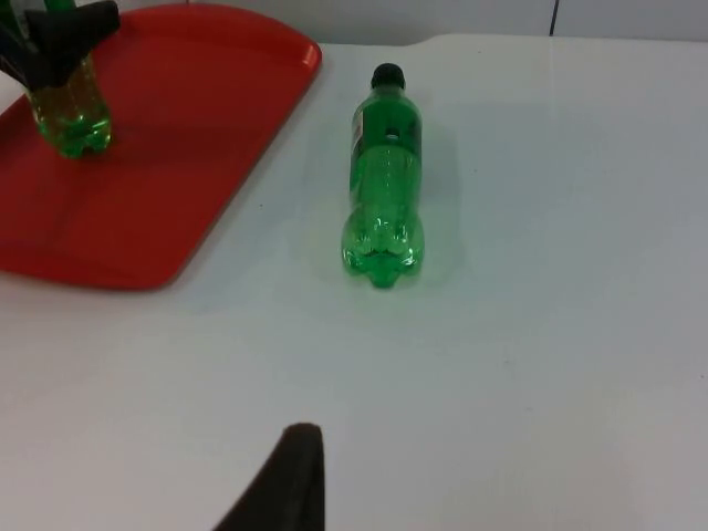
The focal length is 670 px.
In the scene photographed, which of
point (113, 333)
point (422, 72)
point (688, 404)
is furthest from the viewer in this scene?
point (422, 72)

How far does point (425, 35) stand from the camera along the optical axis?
74.2 centimetres

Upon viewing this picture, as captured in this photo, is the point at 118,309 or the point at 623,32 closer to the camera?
the point at 118,309

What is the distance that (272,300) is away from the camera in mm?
504

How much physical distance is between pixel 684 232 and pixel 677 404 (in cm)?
15.9

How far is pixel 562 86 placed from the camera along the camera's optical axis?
0.660 metres

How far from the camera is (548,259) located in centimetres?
51.7

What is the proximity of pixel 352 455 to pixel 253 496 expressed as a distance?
13.34 inches

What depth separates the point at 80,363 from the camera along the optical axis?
18.72 inches

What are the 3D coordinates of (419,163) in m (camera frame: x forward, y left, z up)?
(0.537, -0.053, 0.097)

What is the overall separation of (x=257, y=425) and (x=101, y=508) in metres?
0.103

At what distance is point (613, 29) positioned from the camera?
2.300 feet

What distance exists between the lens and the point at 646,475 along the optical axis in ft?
1.318

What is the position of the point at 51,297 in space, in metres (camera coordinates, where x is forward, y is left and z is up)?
(0.518, 0.229, -0.009)

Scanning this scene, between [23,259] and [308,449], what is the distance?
0.502 metres

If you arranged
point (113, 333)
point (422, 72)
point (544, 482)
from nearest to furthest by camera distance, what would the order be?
point (544, 482) < point (113, 333) < point (422, 72)

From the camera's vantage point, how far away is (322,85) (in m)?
0.683

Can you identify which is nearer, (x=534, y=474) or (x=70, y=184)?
(x=534, y=474)

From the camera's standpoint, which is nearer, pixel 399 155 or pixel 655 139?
pixel 399 155

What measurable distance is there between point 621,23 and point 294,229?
0.416 meters

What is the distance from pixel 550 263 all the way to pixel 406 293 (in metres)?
0.113

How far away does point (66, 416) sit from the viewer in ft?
1.471

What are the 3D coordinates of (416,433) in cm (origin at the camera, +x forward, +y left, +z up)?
(42.7, -4.0, -9.4)
